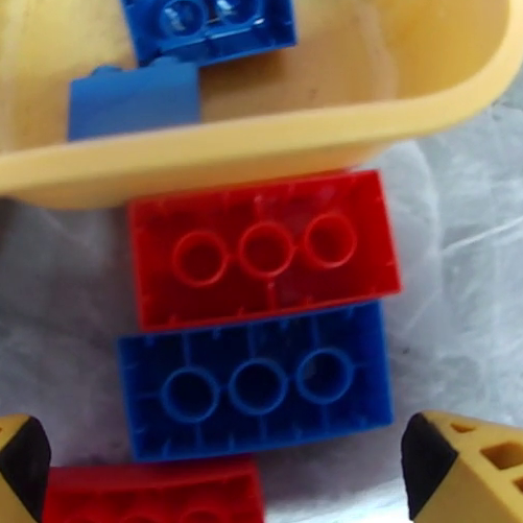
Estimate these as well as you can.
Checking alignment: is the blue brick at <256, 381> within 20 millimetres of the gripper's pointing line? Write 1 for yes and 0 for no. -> 1
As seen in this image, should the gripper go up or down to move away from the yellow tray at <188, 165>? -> down
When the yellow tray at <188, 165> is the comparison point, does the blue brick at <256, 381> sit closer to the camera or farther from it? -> farther
